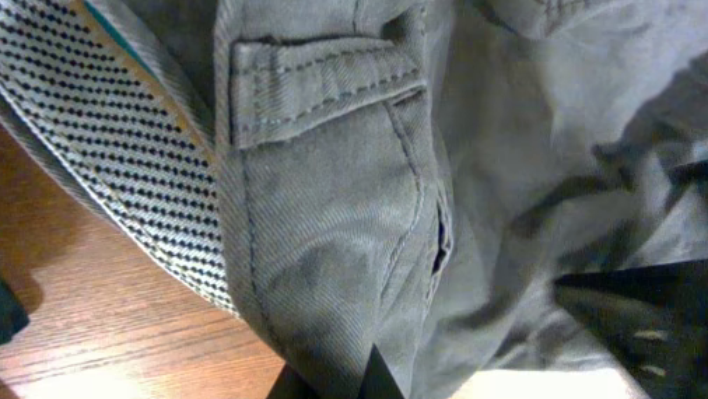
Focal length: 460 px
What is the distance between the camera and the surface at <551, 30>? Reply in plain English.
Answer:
The camera's distance to the surface at <551, 30> comes out to 10.0 inches.
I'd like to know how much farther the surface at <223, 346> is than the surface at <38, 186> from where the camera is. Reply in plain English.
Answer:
Compared with the surface at <38, 186>, the surface at <223, 346> is farther from the lens by 1.7 inches.
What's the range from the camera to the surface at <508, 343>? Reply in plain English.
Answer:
From where the picture was taken, the surface at <508, 343> is about 11.7 inches away.
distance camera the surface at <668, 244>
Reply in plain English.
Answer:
Judging by eye, the surface at <668, 244> is 11.8 inches from the camera.
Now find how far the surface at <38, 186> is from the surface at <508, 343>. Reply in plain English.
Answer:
Straight-line distance, the surface at <508, 343> to the surface at <38, 186>: 11.7 inches.
